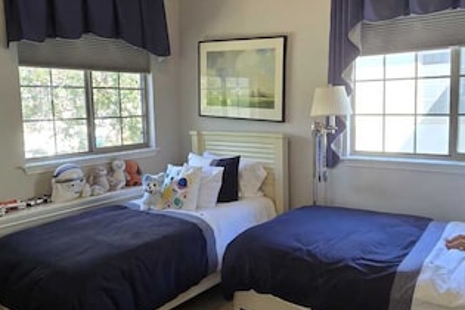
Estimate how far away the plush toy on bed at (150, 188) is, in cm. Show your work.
Edge pixels: (153, 174), (149, 210)
Actual size ≈ 27.5 cm
Size in the image = √((153 - 149)² + (210 - 174)²) = 36 px
Focal length ≈ 390 px
Distance = focal length · actual size / size in the image = 390 · 27.5 / 36 = 297.9 cm
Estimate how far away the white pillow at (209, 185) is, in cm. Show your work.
Edge pixels: (211, 165), (206, 209)
Actual size ≈ 33.3 cm
Size in the image = √((211 - 206)² + (209 - 165)²) = 44 px
Distance = focal length · actual size / size in the image = 390 · 33.3 / 44 = 295.2 cm
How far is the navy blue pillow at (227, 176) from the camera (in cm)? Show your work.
Edge pixels: (225, 157), (225, 203)
Actual size ≈ 37.3 cm
Size in the image = 203 - 157 = 46 px
Distance = focal length · actual size / size in the image = 390 · 37.3 / 46 = 316.2 cm
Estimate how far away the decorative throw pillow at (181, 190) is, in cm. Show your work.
Edge pixels: (185, 164), (185, 210)
Actual size ≈ 34.3 cm
Size in the image = 210 - 164 = 46 px
Distance = focal length · actual size / size in the image = 390 · 34.3 / 46 = 290.8 cm
